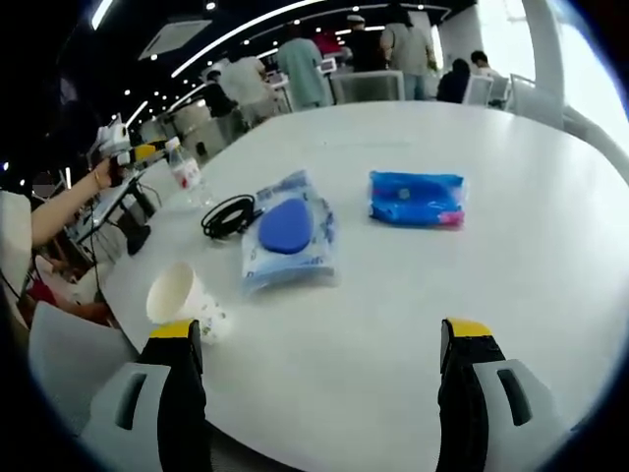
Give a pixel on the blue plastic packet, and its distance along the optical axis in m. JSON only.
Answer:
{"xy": [416, 198], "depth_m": 0.254}

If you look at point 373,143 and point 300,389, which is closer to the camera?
point 300,389

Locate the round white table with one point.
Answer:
[511, 256]

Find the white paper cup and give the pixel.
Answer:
[186, 298]

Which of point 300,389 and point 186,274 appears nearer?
point 300,389

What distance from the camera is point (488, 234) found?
0.199m

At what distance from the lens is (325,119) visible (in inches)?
28.94

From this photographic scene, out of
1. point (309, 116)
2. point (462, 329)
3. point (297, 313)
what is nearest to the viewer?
point (462, 329)

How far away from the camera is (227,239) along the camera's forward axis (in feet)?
1.033

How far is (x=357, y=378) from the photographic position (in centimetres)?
13.8

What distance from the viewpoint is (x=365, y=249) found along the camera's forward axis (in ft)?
0.779

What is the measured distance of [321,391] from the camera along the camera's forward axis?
13.5 centimetres

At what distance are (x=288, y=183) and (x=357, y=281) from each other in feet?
0.717

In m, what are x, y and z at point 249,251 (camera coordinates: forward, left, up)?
(0.261, 0.091, -0.024)

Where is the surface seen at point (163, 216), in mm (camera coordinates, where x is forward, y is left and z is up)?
(475, 444, 45)

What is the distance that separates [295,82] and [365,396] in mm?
2219

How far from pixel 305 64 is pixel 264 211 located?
1.928 meters

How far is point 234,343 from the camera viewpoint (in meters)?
0.183

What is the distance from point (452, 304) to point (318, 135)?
22.93 inches

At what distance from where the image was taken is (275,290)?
0.733ft
